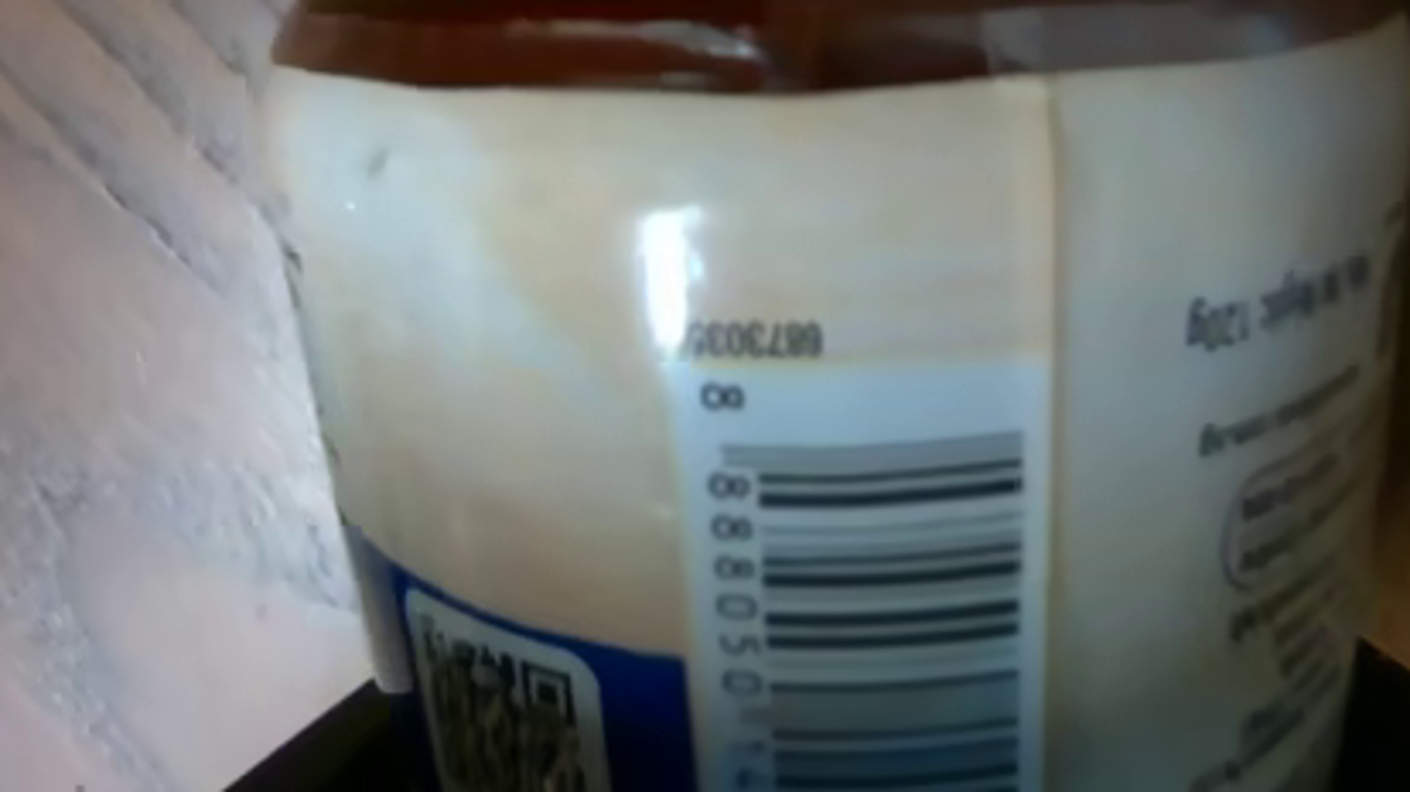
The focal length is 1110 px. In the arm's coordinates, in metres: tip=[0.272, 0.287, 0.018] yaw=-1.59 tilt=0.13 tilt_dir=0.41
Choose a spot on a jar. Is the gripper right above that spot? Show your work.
Jar: pixel (855, 291)
Where the gripper would land: (857, 554)
Error right in the image ≈ 0.002 m
Error up in the image ≈ 0.047 m
Image right, in the arm's axes = (cos(yaw), sin(yaw)) = (cos(-1.59), sin(-1.59)) = (-0.019, -1.000)
Image up, in the arm's axes = (-sin(yaw), cos(yaw)) = (1.000, -0.019)
Move = error right × image right + error up × image up = 0.002 × (-0.019, -1.000) + 0.047 × (1.000, -0.019) = (0.047, -0.003) m
Target = tip + move = (0.272, 0.287) + (0.047, -0.003) = (0.319, 0.284) m
Length of the move = √(0.047² + (-0.003)²) = 0.047 m
Lined up (within 0.02 m)? 0.047 ≥ 0.02, so no
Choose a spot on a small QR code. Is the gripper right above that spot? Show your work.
Small QR code: pixel (503, 728)
Where the gripper would land: (857, 554)
Error right in the image ≈ -0.016 m
Error up in the image ≈ 0.021 m, after correcting for the viewing angle (in raw pixels, the point is below the landing spot)
Image right, in the arm's axes = (cos(yaw), sin(yaw)) = (cos(-1.59), sin(-1.59)) = (-0.019, -1.000)
Image up, in the arm's axes = (-sin(yaw), cos(yaw)) = (1.000, -0.019)
Move = error right × image right + error up × image up = -0.016 × (-0.019, -1.000) + 0.021 × (1.000, -0.019) = (0.021, 0.016) m
Target = tip + move = (0.272, 0.287) + (0.021, 0.016) = (0.293, 0.303) m
Length of the move = √(0.021² + 0.016²) = 0.026 m
Lined up (within 0.02 m)? 0.026 ≥ 0.02, so no
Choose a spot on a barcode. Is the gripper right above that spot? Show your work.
Barcode: pixel (872, 698)
Where the gripper would land: (857, 554)
Error right in the image ≈ 0.003 m
Error up in the image ≈ 0.027 m, after correcting for the viewing angle (in raw pixels, the point is below the landing spot)
Image right, in the arm's axes = (cos(yaw), sin(yaw)) = (cos(-1.59), sin(-1.59)) = (-0.019, -1.000)
Image up, in the arm's axes = (-sin(yaw), cos(yaw)) = (1.000, -0.019)
Move = error right × image right + error up × image up = 0.003 × (-0.019, -1.000) + 0.027 × (1.000, -0.019) = (0.027, -0.004) m
Target = tip + move = (0.272, 0.287) + (0.027, -0.004) = (0.299, 0.283) m
Length of the move = √(0.027² + (-0.004)²) = 0.027 m
Lined up (within 0.02 m)? 0.027 ≥ 0.02, so no
